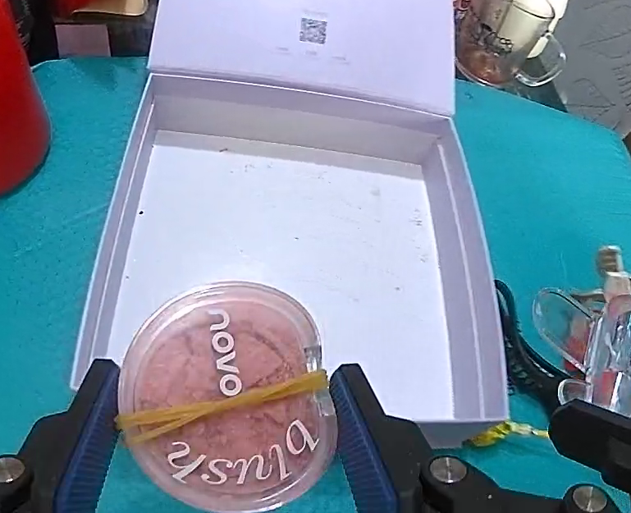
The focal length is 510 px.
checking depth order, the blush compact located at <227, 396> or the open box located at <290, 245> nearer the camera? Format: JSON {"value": "blush compact"}
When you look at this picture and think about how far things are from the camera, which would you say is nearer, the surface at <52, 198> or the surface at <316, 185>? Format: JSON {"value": "surface at <52, 198>"}
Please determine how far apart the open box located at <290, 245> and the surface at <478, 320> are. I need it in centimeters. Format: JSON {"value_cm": 13.1}
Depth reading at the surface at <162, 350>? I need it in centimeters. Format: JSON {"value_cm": 10.6}
